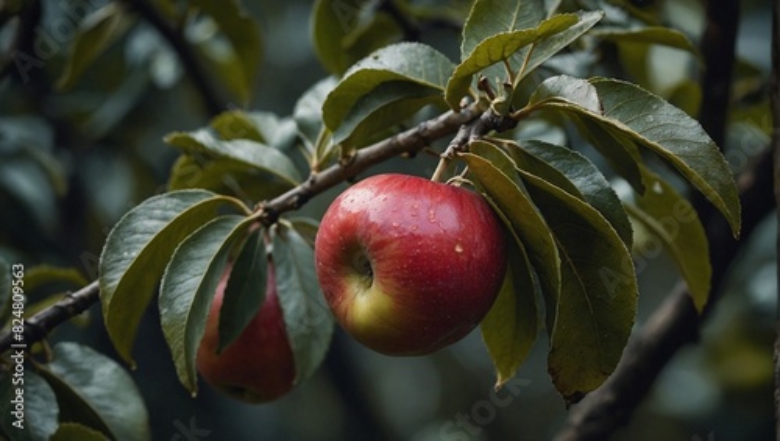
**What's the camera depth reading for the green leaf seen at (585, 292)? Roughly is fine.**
65 cm

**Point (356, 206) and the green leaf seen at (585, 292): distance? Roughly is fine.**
10 cm

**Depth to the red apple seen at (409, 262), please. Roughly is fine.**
64 cm

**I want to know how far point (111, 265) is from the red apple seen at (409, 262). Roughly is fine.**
15 cm

